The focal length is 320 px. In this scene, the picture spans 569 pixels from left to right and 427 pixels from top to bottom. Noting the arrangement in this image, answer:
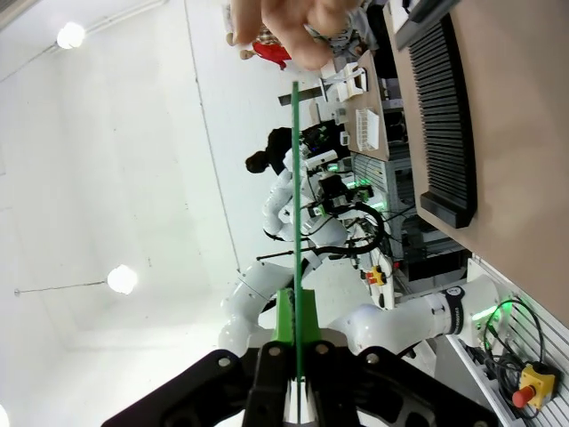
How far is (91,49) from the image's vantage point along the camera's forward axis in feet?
13.551

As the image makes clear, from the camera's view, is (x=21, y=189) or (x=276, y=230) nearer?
(x=276, y=230)

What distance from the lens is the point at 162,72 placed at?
444.1 cm

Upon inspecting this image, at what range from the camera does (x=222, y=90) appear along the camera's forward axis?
183.62 inches

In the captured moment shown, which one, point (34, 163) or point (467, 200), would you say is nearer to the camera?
point (467, 200)

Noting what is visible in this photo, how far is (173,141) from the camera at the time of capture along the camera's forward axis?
4798 millimetres

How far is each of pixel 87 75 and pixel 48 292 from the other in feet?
11.965

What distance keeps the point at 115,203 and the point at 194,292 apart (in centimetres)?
213.7

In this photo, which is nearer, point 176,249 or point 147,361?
point 147,361

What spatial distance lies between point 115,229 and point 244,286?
511.9 cm

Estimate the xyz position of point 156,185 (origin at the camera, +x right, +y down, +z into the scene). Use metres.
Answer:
(-2.146, -0.578, 4.954)

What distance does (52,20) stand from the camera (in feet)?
10.439

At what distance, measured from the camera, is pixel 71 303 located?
14.927ft

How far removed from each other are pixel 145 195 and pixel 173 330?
2258 mm

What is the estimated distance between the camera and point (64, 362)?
3.864m

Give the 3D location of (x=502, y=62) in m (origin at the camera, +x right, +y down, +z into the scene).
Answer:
(0.305, -0.222, 0.336)

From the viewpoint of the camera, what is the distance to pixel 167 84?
177.90 inches

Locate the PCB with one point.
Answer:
(295,197)
